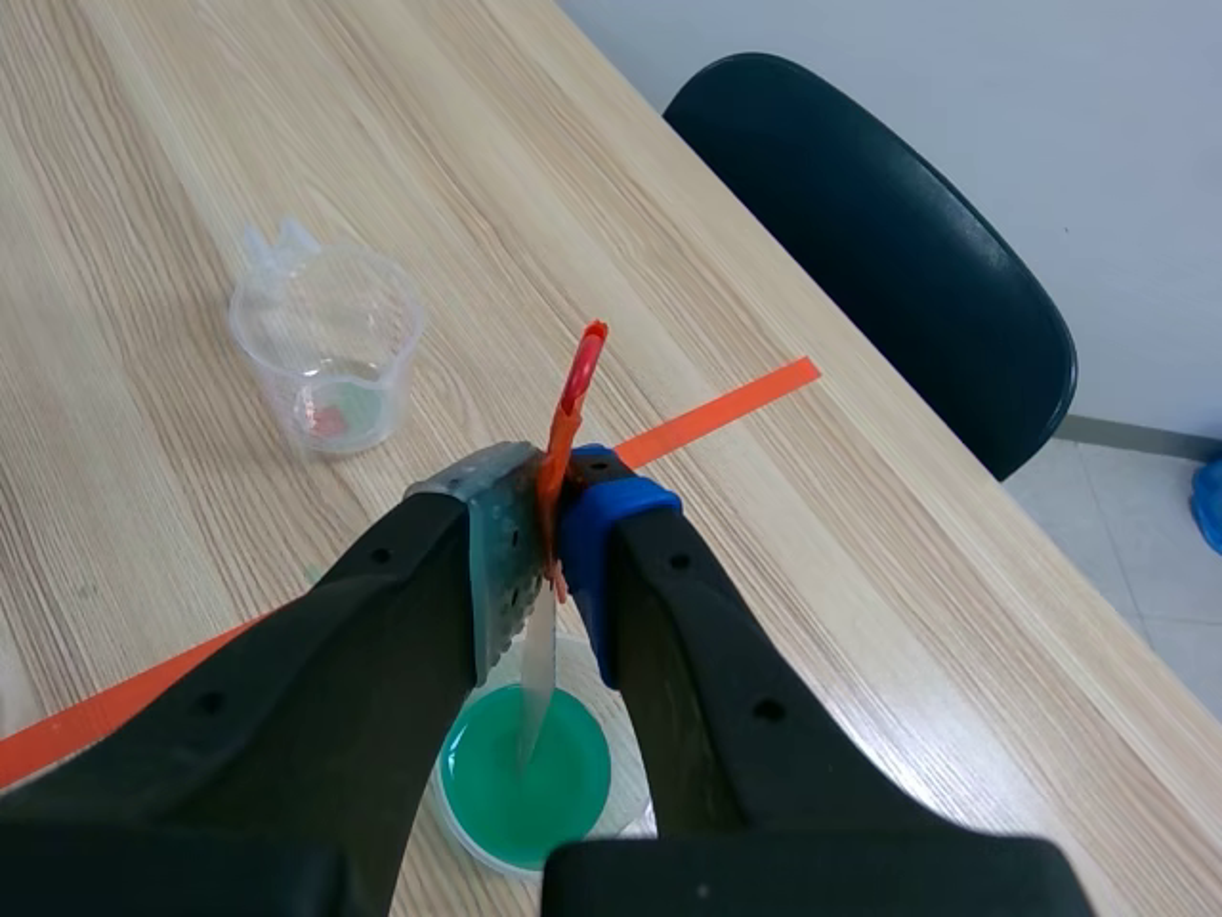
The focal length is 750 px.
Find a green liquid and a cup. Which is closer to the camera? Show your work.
Green liquid: at (516, 810), depth ≈ 34.9 cm
Cup: at (325, 316), depth ≈ 47.5 cm
Compare the depths: 34.9 < 47.5
Closer to the camera: green liquid
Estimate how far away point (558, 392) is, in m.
0.490
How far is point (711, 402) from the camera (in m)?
0.518
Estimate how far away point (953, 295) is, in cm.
57.8
